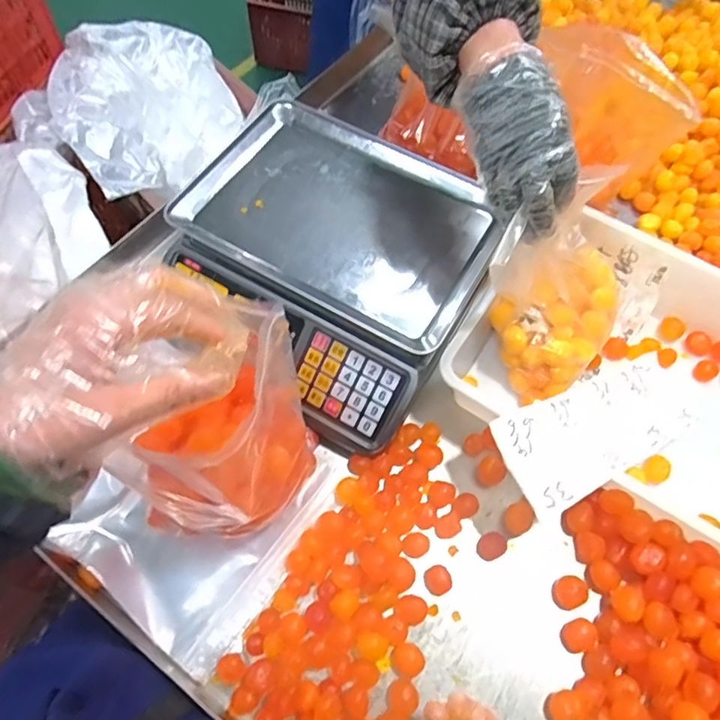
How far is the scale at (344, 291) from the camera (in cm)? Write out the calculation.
Edges: (176, 196), (403, 422)
Physical span ≈ 38.4 cm
Apparent span = √((403 - 176)² + (422 - 196)²) = 320 px
Focal length ≈ 550 px
Distance = focal length × physical span / apparent span = 550 × 38.4 / 320 = 66.0 cm
